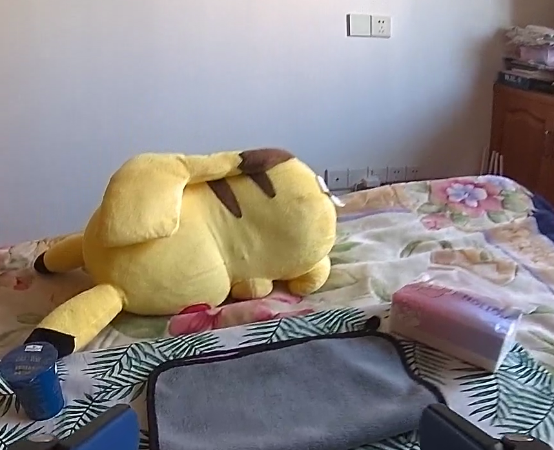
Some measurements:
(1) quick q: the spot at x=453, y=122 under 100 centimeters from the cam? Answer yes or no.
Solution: no
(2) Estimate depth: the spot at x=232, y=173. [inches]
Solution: approximately 27.9 inches
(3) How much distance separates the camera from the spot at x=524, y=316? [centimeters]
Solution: approximately 65.7 centimeters
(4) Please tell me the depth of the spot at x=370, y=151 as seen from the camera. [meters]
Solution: approximately 1.833 meters
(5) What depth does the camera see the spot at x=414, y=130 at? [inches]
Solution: approximately 72.3 inches
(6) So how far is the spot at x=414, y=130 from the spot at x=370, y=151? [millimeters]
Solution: approximately 201 millimeters
